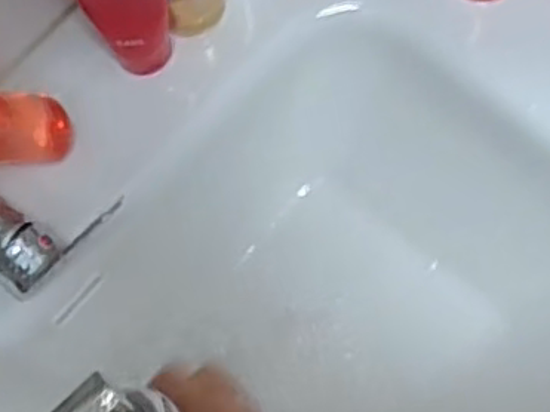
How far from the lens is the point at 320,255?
25.45 inches

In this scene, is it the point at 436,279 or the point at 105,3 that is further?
the point at 436,279

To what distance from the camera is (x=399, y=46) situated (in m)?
0.607

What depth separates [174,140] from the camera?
62.2cm

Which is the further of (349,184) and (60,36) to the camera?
(349,184)

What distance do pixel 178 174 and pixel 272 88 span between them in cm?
9.4

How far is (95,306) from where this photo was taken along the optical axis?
584 millimetres

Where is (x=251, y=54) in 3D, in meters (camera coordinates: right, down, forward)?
(-0.017, -0.111, 0.620)

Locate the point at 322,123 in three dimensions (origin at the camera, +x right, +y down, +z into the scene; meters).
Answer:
(0.036, -0.061, 0.633)

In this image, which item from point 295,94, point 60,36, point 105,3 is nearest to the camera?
point 105,3

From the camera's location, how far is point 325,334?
0.645 m

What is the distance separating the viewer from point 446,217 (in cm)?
62.3

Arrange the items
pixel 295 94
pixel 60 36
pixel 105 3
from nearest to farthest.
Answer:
pixel 105 3
pixel 60 36
pixel 295 94

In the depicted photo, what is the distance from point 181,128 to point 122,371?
0.183 m

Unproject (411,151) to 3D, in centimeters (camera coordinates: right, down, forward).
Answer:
(10.1, -4.0, 62.5)

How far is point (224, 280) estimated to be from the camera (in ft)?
2.103

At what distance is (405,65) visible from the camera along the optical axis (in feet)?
1.999

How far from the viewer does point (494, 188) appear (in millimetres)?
603

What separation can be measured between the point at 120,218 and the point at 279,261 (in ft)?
0.410

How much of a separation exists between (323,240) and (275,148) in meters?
0.079

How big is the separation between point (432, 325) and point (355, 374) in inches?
2.71

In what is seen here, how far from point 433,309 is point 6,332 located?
0.998 feet
